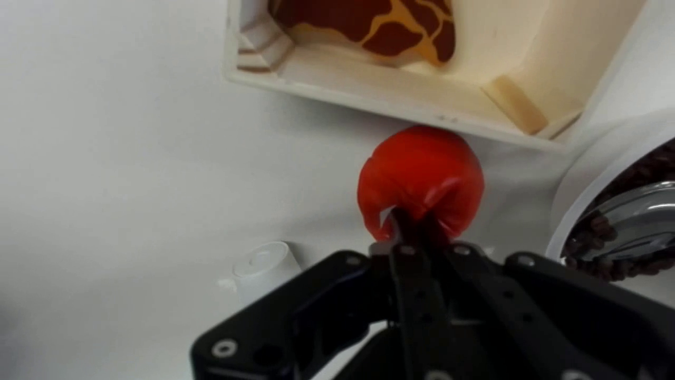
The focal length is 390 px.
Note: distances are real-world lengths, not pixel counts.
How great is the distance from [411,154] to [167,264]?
0.604 feet

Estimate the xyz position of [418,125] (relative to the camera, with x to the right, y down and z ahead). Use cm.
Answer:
(3.8, -3.2, 18.7)

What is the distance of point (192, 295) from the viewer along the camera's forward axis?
27.6 centimetres

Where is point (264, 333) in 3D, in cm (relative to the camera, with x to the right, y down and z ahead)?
(-1.7, 3.3, 9.0)

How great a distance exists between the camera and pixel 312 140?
211mm

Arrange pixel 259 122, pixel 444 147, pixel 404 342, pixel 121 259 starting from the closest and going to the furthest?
pixel 404 342 → pixel 444 147 → pixel 259 122 → pixel 121 259

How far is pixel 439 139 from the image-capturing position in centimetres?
17.7

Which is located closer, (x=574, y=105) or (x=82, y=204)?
(x=574, y=105)

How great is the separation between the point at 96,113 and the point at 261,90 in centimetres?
8.9

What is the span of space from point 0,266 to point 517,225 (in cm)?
34.1

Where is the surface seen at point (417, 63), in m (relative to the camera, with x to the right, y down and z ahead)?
(0.038, -0.062, 0.188)

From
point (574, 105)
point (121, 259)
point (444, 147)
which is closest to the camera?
point (574, 105)

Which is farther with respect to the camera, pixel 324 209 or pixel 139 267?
pixel 139 267

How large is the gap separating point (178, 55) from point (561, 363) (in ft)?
0.632

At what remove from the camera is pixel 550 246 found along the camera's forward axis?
0.178 m

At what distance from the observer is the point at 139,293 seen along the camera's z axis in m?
0.276

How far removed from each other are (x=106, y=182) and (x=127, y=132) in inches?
1.51

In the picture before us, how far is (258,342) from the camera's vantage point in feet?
0.286

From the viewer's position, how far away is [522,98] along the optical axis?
167 millimetres

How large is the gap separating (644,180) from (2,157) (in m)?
0.353

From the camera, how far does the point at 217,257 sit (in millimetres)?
257

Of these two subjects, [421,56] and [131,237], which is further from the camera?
[131,237]

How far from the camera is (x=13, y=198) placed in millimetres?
233
